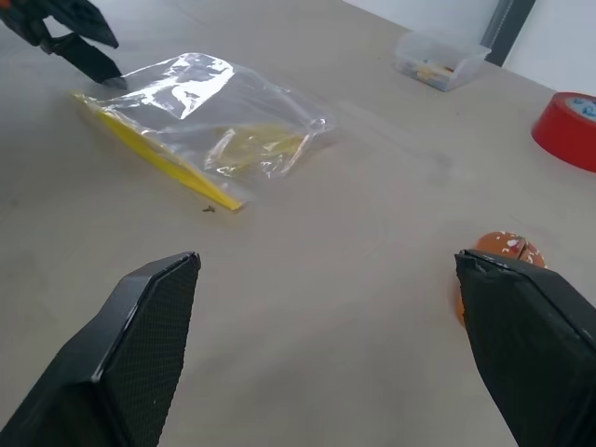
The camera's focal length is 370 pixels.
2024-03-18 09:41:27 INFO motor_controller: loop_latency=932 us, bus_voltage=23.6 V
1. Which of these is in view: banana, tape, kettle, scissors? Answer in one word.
Tape
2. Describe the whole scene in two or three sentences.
A gripper with two dark jaws is held over a plain greyish tabletop. A clear plastic bag with a yellow edge lies on the table near another dark gripper at the upper left. A small clear plastic container, a roll of red tape and a partly hidden orange-brown object are also on the table.
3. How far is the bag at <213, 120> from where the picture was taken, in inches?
13.4 inches
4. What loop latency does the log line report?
The log line reports a loop latency of 932 us.
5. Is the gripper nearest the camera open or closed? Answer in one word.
Open
